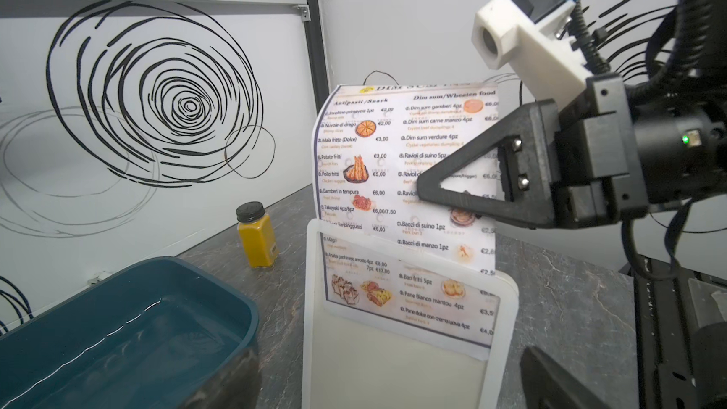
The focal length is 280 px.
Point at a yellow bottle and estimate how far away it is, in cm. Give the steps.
Location: (254, 226)
Edge pixels: (247, 202), (267, 266)
Size in pixels = √((267 - 247)² + (266 - 202)²) = 67 px
Physical size ≈ 11.2 cm
Depth = focal length · physical size / size in pixels = 280 · 11.2 / 67 = 46.8 cm
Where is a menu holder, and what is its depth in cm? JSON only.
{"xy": [389, 387], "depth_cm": 22.0}
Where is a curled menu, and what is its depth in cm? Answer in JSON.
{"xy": [386, 131], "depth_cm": 20.5}
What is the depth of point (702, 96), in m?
0.139
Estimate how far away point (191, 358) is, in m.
0.356
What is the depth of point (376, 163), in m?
0.205
